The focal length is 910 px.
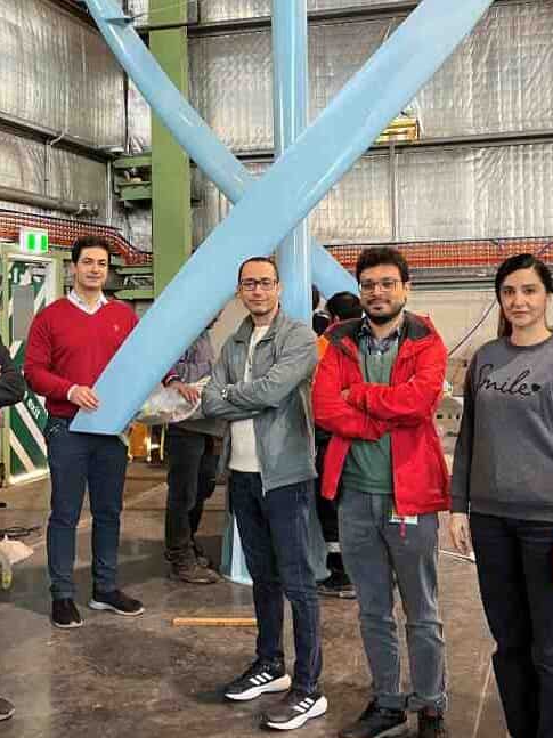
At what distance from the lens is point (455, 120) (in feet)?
27.4

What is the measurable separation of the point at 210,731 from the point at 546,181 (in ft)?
21.6

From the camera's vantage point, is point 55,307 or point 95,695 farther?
point 55,307

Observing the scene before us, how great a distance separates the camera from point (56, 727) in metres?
2.94

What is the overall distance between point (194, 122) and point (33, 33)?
4.13 m

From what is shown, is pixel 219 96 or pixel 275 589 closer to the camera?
pixel 275 589

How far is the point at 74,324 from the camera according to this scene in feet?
12.3

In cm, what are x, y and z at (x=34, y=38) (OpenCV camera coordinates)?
(-214, -293, 788)

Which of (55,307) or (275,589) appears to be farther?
(55,307)

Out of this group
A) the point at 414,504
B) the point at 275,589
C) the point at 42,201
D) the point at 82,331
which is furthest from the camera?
the point at 42,201

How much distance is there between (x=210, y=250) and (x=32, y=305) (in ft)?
13.5

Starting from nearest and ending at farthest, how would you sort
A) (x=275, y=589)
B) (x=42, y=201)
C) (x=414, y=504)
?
(x=414, y=504) → (x=275, y=589) → (x=42, y=201)

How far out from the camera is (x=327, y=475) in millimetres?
2666

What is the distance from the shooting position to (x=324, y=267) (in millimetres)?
4772

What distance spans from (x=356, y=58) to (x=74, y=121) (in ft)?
9.12

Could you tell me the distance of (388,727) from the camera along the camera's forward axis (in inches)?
108

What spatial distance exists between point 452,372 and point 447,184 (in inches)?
76.5

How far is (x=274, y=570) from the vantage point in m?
2.97

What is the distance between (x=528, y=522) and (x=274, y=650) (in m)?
1.20

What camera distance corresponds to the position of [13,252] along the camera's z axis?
6.88 meters

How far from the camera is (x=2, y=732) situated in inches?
115

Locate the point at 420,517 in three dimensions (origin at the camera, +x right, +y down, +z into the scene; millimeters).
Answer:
(400, 408, 2551)

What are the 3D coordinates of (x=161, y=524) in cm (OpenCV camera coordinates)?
(-70, 94, 574)
